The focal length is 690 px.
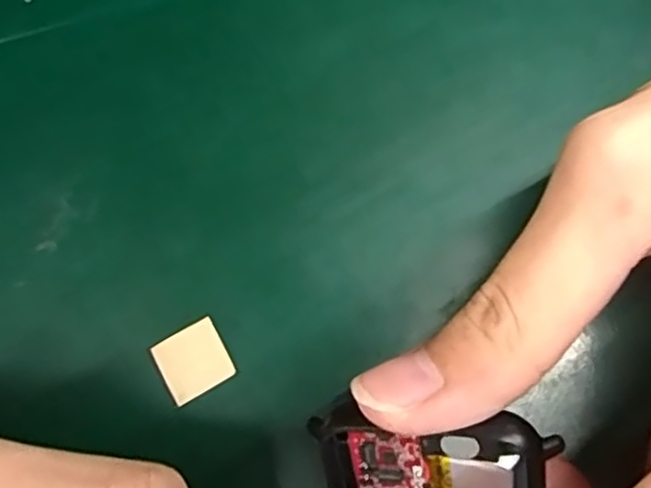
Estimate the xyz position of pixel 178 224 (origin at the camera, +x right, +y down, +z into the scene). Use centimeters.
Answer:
(-3.6, -0.5, 17.5)

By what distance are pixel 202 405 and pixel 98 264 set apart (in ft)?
0.142

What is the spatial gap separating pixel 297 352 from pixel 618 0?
12.3 cm

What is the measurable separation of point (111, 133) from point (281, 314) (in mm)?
65

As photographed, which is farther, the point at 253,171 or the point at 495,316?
the point at 253,171

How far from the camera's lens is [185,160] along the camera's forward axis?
0.586ft

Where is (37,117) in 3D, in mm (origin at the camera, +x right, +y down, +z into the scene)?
(-74, -33, 188)

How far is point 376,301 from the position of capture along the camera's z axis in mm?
165

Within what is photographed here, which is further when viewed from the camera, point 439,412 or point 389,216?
point 389,216

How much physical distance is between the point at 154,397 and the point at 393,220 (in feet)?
0.227

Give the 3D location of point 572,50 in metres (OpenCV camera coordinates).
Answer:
(0.064, -0.050, 0.172)

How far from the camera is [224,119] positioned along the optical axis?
0.583 feet

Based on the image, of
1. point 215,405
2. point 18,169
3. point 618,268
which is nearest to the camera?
point 618,268

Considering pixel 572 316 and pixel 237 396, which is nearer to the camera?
pixel 572 316

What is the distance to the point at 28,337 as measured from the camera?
174 mm

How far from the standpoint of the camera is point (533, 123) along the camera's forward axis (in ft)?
0.553

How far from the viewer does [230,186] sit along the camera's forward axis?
0.175 m

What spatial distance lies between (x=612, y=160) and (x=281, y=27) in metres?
0.100

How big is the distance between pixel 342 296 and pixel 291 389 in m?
0.025

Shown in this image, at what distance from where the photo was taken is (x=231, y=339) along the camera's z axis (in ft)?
0.549

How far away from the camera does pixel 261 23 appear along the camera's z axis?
0.182 m

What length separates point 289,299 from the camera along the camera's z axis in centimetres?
16.8

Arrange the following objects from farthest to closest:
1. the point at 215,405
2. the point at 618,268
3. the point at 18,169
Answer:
the point at 18,169
the point at 215,405
the point at 618,268
